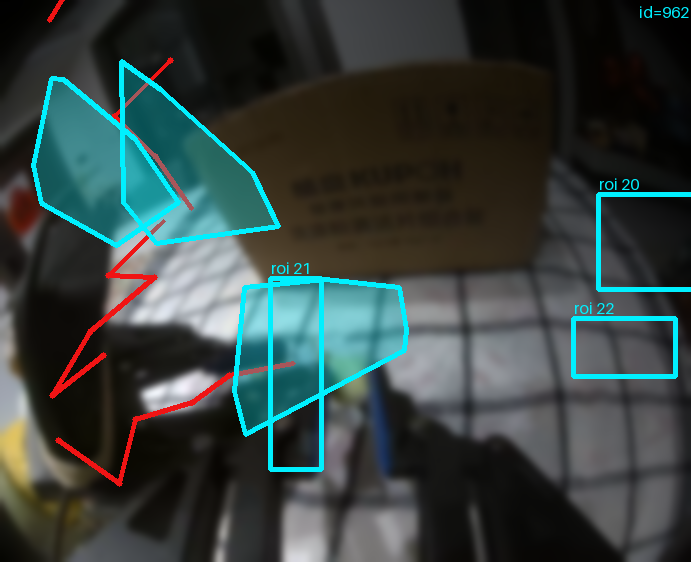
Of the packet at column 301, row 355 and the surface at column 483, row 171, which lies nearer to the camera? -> surface at column 483, row 171
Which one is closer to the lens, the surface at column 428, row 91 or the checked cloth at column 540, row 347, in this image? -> surface at column 428, row 91
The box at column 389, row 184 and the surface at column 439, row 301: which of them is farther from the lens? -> surface at column 439, row 301
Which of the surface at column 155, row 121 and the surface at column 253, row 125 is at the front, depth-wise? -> surface at column 253, row 125
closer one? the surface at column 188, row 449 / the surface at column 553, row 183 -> surface at column 188, row 449
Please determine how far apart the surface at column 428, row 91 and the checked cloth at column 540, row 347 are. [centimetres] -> 16.3
